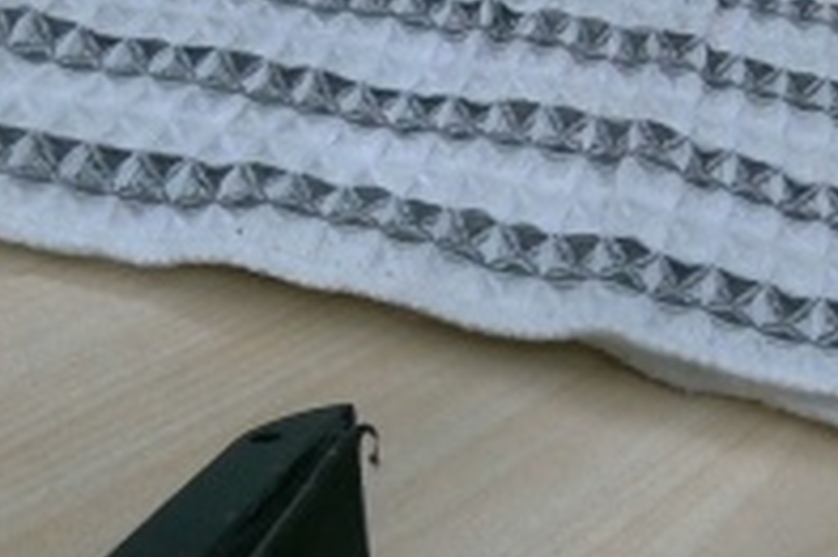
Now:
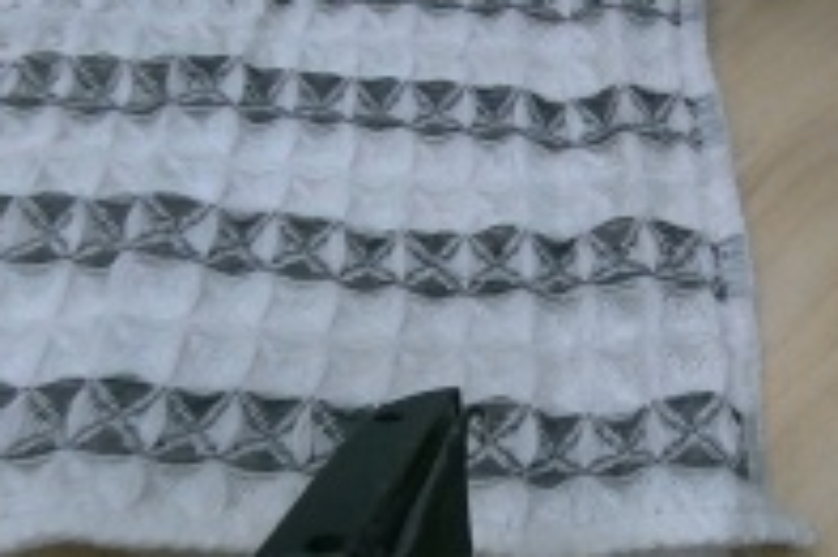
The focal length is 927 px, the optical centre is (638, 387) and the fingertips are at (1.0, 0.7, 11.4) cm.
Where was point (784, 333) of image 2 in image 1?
out of view
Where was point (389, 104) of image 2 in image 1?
[808, 93]
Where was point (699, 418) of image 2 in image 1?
out of view
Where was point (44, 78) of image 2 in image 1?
[552, 29]
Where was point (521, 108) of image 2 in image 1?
out of view
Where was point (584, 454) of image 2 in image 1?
out of view
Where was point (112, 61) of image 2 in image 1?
[604, 25]
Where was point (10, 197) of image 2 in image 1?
[538, 105]
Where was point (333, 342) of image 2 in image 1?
[778, 250]
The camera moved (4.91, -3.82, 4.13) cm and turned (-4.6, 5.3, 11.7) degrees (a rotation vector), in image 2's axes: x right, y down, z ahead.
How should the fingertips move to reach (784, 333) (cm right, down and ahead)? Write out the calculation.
Match in image 1: out of view, so can't triangulate
Estimated depth ≈ 15.2 cm
Right of the camera = (x − centre x) × depth ÷ focal length = (784 − 638) × 15.2 ÷ 927 = 2.4 cm
Down from the camera = (y − centre y) × depth ÷ focal length = (333 − 387) × 15.2 ÷ 927 = -0.9 cm
From the fingertips = (right, down, depth) − fingertips = (2.4, -0.9, 15.2) − (1.0, 0.7, 11.4) = (1.4, -1.6, 3.8) cm
If I closed now, would that point be between the fingertips? no
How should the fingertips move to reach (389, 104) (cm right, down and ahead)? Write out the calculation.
Match in image 1: (808, 93)
Lens distortion: small
Without the rotation = (808, 93) rotated by (4.6, -5.3, -11.7) degrees = (653, -8)
Shift in x = 653 − 389 = 264 px
Pixels from centre = 653 − 638 = 15 px
Depth = (focal length × move right − pixels from centre × move ahead) ÷ shift = (927 × 4.91 − 15 × 4.13) ÷ 264 = (4551.57 − 61.95) ÷ 264 = 4489.62 ÷ 264 = 17.0 cm
Right of the camera = (x − centre x) × depth ÷ focal length = (389 − 638) × 17.0 ÷ 927 = -4.6 cm
Down from the camera = (y − centre y) × depth ÷ focal length = (104 − 387) × 17.0 ÷ 927 = -5.2 cm
From the fingertips = (right, down, depth) − fingertips = (-4.6, -5.2, 17.0) − (1.0, 0.7, 11.4) = (-5.6, -5.9, 5.6) cm
If I closed now, would that point be between the fingertips? no
